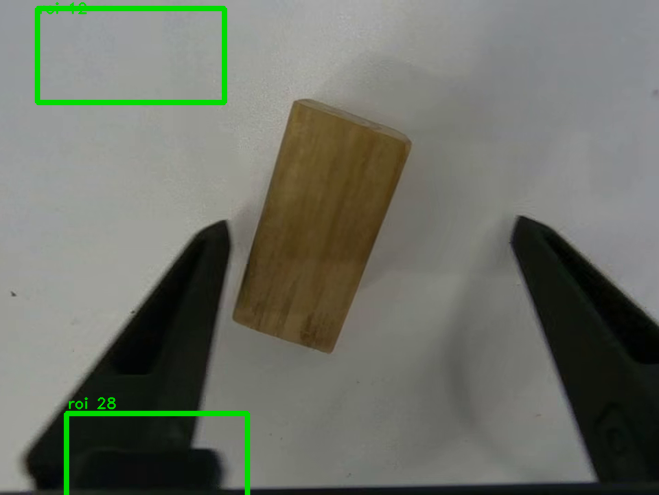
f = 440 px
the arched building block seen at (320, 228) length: 0.060 metres
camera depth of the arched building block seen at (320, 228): 0.108 metres
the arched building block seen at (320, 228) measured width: 0.028 metres
